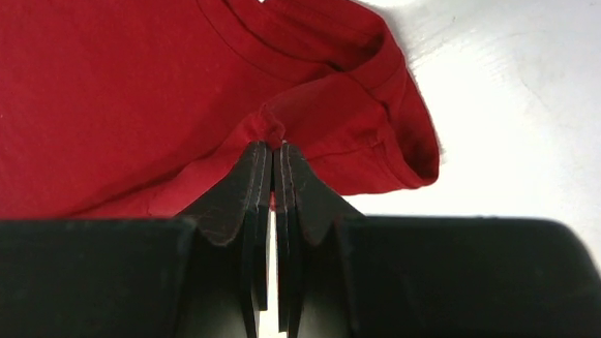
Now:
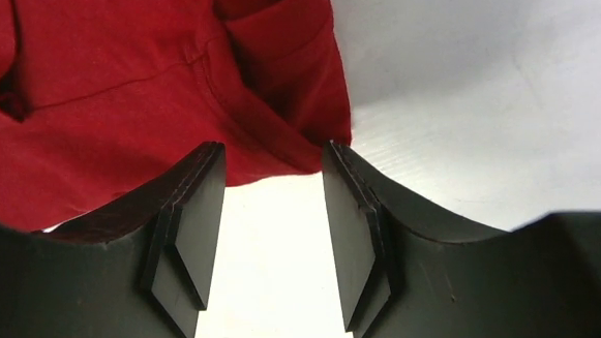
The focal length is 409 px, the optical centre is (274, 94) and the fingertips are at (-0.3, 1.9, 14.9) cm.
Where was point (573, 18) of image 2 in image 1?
[553, 53]
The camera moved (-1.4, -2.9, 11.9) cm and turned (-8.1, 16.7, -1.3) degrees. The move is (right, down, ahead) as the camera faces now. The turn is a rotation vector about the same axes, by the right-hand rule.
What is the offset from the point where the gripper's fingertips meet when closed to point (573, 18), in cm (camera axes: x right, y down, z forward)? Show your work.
In image 1: (553, 53)
Lens distortion: small
Corrected for the turn = (553, 53) rotated by (8.1, -16.7, 1.3) degrees = (409, 7)
Shift in x = 409 − 573 = -164 px
Pixels from centre = 409 − 274 = 135 px
Depth = (focal length × move right − pixels from centre × move ahead) / shift = (409 × (-1.4) − 135 × 11.9) / (-164) = (-572.6 − 1606.5) / (-164) = -2179.1 / (-164) = 13.3 cm
Right of the camera ≈ 9.9 cm
Down from the camera ≈ -2.5 cm
From the fingertips = (right, down, depth) − fingertips = (9.9, -2.5, 13.3) − (-0.3, 1.9, 14.9) = (10.2, -4.4, -1.6) cm
Would closing now pinch that exact spot? no
